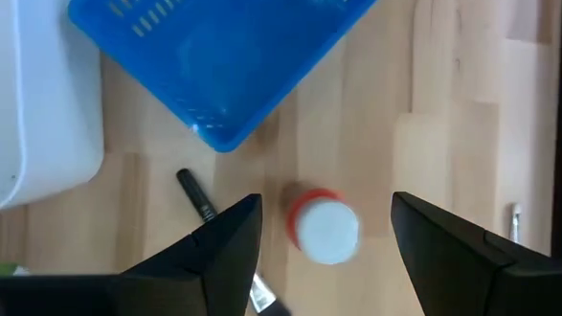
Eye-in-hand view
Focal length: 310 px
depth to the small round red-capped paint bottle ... 13.2cm
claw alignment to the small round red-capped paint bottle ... 0.3cm to the left; 1.8cm down
